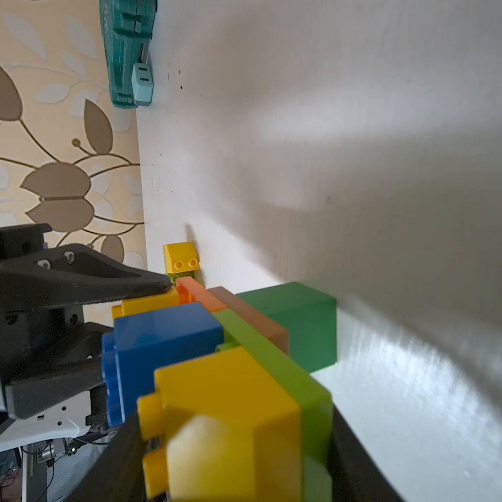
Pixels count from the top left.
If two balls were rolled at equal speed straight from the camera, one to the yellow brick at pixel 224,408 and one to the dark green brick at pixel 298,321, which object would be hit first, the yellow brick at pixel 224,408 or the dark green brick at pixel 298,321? the yellow brick
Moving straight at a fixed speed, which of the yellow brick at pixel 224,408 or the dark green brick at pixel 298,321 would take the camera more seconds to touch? the dark green brick
